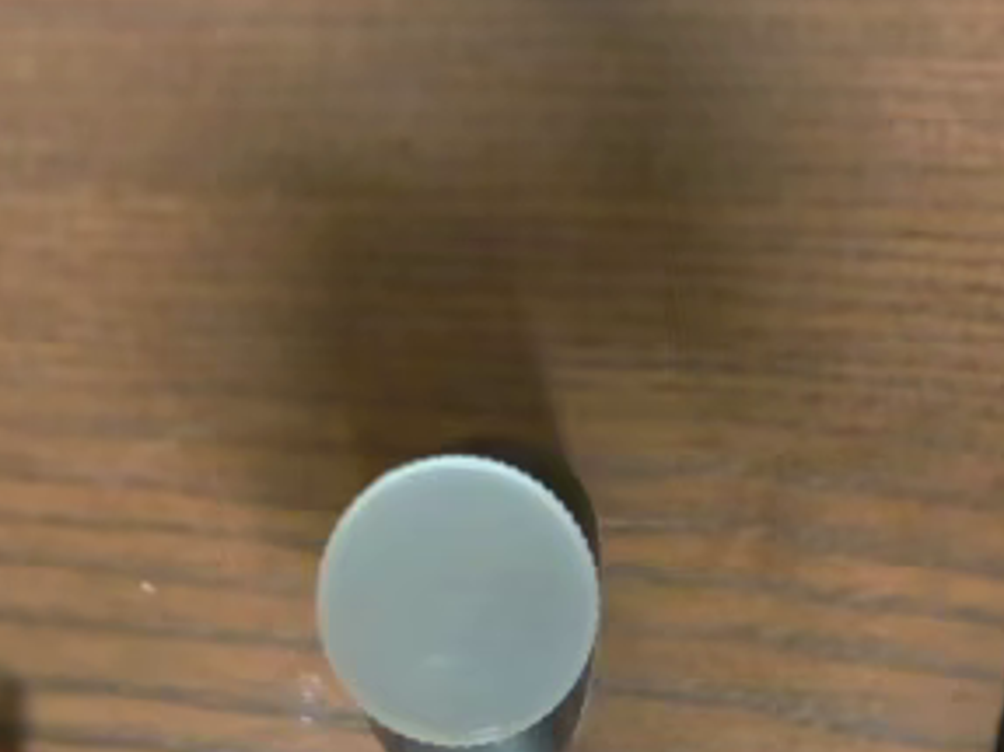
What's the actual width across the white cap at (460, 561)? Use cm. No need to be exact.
3 cm.

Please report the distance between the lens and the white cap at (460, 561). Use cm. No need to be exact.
12 cm.

